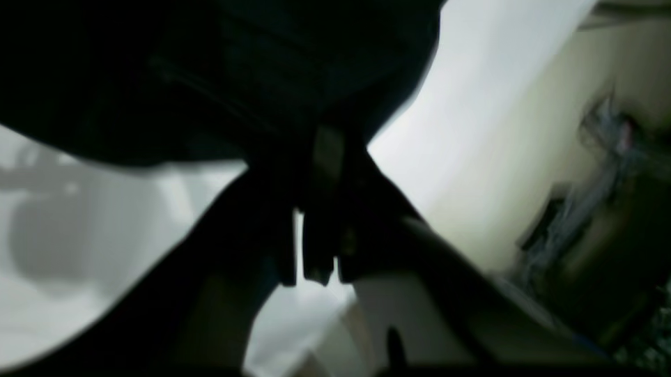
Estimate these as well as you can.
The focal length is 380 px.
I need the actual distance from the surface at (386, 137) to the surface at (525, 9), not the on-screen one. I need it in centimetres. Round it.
13 cm
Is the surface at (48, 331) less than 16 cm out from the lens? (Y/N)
N
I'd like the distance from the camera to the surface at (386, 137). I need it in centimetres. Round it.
28 cm
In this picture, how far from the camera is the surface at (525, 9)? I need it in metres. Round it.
0.26 m
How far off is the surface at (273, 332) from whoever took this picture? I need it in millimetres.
351 mm
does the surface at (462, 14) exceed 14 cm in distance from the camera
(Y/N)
Y
